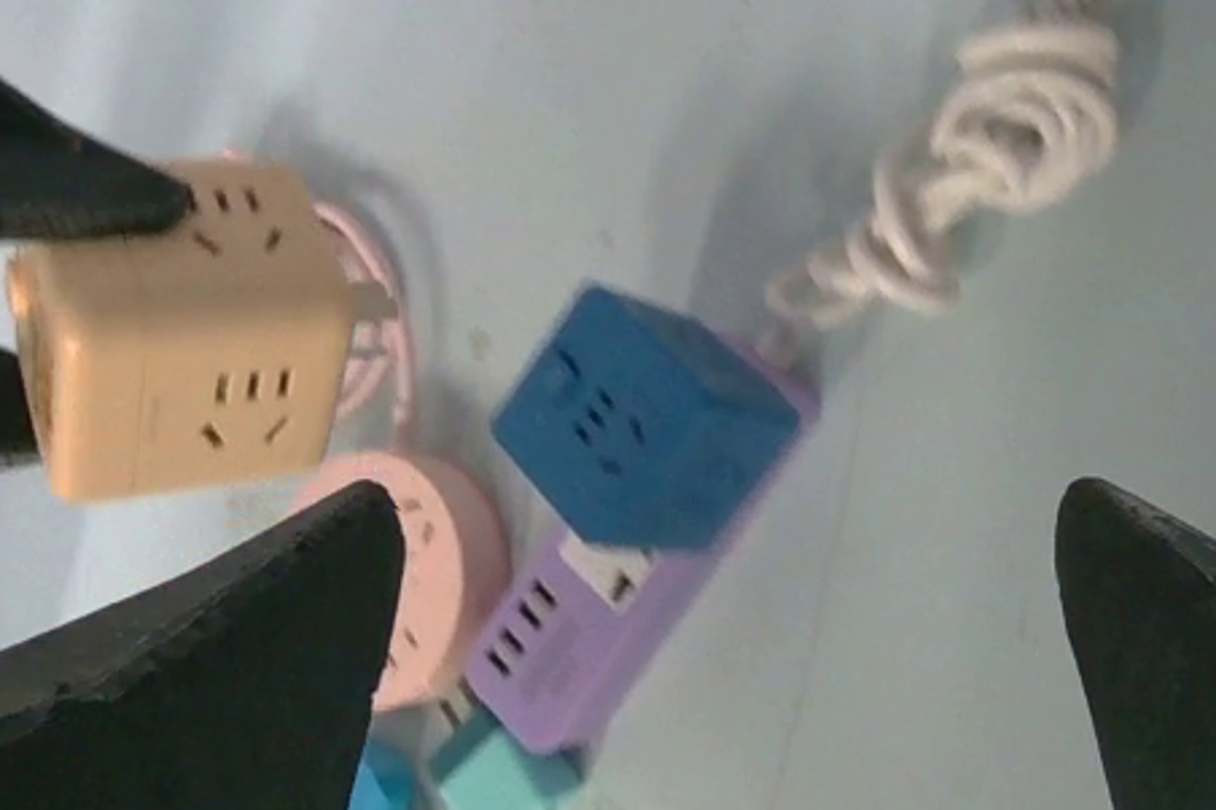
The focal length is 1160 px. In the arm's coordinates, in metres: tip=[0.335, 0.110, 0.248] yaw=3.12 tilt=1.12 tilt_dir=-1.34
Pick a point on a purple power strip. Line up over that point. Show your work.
Purple power strip: at (595, 601)
Where the gripper would land: (1084, 540)
Error right in the picture ≈ -0.160 m
Error up in the picture ≈ -0.018 m
Picture right, in the arm's axes = (cos(yaw), sin(yaw)) = (cos(3.12), sin(3.12)) = (-1.000, 0.022)
Picture up, in the arm's axes = (-sin(yaw), cos(yaw)) = (-0.022, -1.000)
Move = error right × picture right + error up × picture up = -0.160 × (-1.000, 0.022) + (-0.018) × (-0.022, -1.000) = (0.160, 0.014) m
New position = tip + move = (0.335, 0.110) + (0.160, 0.014) = (0.495, 0.124) m
Distance to move = √(0.160² + 0.014²) = 0.161 m
Lined up before the move (within 0.02 m)? 0.161 ≥ 0.02, so no
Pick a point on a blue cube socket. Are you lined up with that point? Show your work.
Blue cube socket: at (644, 426)
Where the gripper would land: (1084, 540)
Error right in the picture ≈ -0.103 m
Error up in the picture ≈ 0.033 m
Picture right, in the arm's axes = (cos(yaw), sin(yaw)) = (cos(3.12), sin(3.12)) = (-1.000, 0.022)
Picture up, in the arm's axes = (-sin(yaw), cos(yaw)) = (-0.022, -1.000)
Move = error right × picture right + error up × picture up = -0.103 × (-1.000, 0.022) + 0.033 × (-0.022, -1.000) = (0.102, -0.035) m
New position = tip + move = (0.335, 0.110) + (0.102, -0.035) = (0.437, 0.075) m
Distance to move = √(0.102² + (-0.035)²) = 0.108 m
Lined up (within 0.02 m)? 0.108 ≥ 0.02, so no
